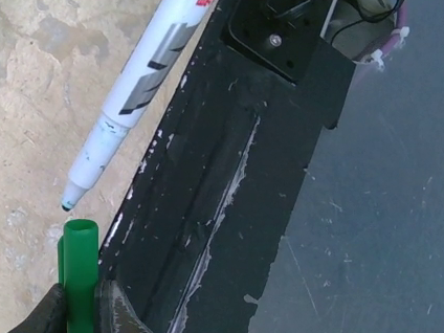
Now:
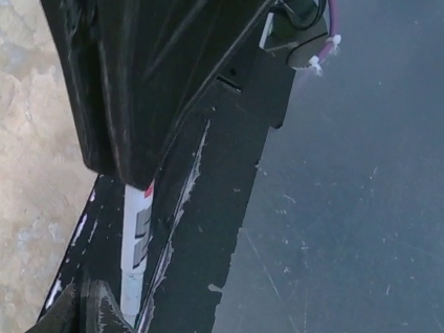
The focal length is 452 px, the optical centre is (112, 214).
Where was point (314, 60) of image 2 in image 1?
[377, 54]
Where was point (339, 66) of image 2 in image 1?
[404, 62]
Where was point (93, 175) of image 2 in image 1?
[132, 171]
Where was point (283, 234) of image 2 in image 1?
[326, 244]
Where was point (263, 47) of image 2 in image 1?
[324, 37]
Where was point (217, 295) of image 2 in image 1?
[252, 307]
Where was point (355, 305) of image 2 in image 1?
[393, 324]
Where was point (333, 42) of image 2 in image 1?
[400, 35]
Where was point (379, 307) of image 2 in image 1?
[418, 327]
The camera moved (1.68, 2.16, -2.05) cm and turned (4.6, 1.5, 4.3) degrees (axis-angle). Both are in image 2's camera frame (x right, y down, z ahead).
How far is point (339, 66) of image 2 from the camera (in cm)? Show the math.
Match in image 1: (404, 62)
Lens distortion: small
With the camera's turn undone = (404, 62) rotated by (-4.6, -1.5, -4.3) degrees = (370, 83)
Disparity in x = 370 - 339 = 31 px
Pixels from centre = 370 - 112 = 258 px
Depth = (focal length * move right - pixels from centre * move ahead) / disparity = (452 * 1.68 - 258 * (-2.05)) / 31 = (759.36 - (-528.9)) / 31 = 1288.26 / 31 = 41.6 cm
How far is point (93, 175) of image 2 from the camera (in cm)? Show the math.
Match in image 1: (132, 171)
Lens distortion: small
With the camera's turn undone = (132, 171) rotated by (-4.6, -1.5, -4.3) degrees = (118, 206)
Disparity in y = 206 - 175 = 31 px
Pixels from centre = 206 - 214 = -8 px
Depth = (focal length * move down - pixels from centre * move ahead) / disparity = (452 * 2.16 - (-8) * (-2.05)) / 31 = (976.32 - 16.4) / 31 = 959.92 / 31 = 31.0 cm
